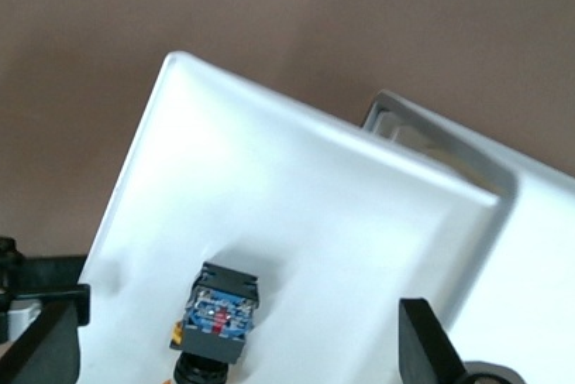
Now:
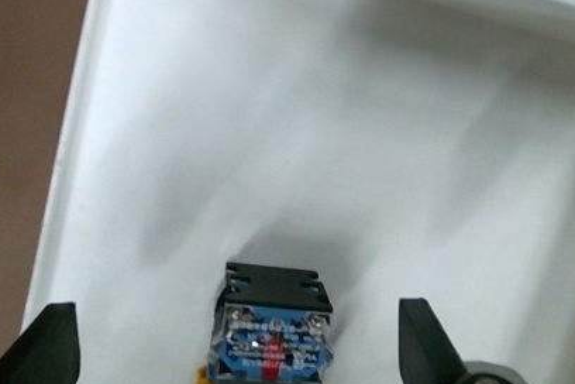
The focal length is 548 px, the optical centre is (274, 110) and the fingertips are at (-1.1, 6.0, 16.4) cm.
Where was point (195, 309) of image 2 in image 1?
[180, 286]
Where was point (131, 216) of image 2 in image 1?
[151, 227]
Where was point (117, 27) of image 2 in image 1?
[166, 115]
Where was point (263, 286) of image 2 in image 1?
[221, 279]
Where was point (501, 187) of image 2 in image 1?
[381, 244]
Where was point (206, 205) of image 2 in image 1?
[197, 227]
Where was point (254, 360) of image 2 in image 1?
[208, 320]
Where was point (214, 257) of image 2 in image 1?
[197, 257]
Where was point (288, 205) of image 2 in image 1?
[246, 234]
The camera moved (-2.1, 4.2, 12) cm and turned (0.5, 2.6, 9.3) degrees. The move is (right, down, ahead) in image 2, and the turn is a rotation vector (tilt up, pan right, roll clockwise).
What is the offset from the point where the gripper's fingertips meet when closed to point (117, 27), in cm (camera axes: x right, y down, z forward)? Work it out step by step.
Same point in image 1: (166, 115)
Lens distortion: small
With the camera's turn undone = (166, 115) rotated by (-0.5, -2.6, -9.3) degrees = (143, 139)
Parallax in y = 139 - 27 = 112 px
Pixels from centre = 139 - 110 = 29 px
Depth = (focal length · move down - pixels from centre · move ahead) / parallax = (548 · 4.2 - 29 · 12) / 112 = (2301.6 - 348) / 112 = 1953.6 / 112 = 17.4 cm
Right of the camera = (x - centre x) · depth / focal length = (117 - 274) · 17.4 / 548 = -5.0 cm
Down from the camera = (y - centre y) · depth / focal length = (27 - 110) · 17.4 / 548 = -2.6 cm
Offset = (right, down, depth) - fingertips = (-5.0, -2.6, 17.4) - (-1.1, 6.0, 16.4) = (-3.9, -8.6, 1.0) cm
Would the fingertips close on that exact spot? no
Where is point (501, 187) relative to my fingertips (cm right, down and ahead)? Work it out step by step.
Same point in image 1: (381, 244)
Lens distortion: small
With the camera's turn undone = (381, 244) rotated by (-0.5, -2.6, -9.3) degrees = (376, 231)
Parallax in x = 376 - 501 = -125 px
Pixels from centre = 376 - 274 = 102 px
Depth = (focal length · move right - pixels from centre · move ahead) / parallax = (548 · (-2.1) - 102 · 12) / (-125) = (-1150.8 - 1224) / (-125) = -2374.8 / (-125) = 19.0 cm
Right of the camera = (x - centre x) · depth / focal length = (501 - 274) · 19.0 / 548 = 7.9 cm
Down from the camera = (y - centre y) · depth / focal length = (187 - 110) · 19.0 / 548 = 2.7 cm
Offset = (right, down, depth) - fingertips = (7.9, 2.7, 19.0) - (-1.1, 6.0, 16.4) = (9.0, -3.3, 2.6) cm
Would the fingertips close on that exact spot? no
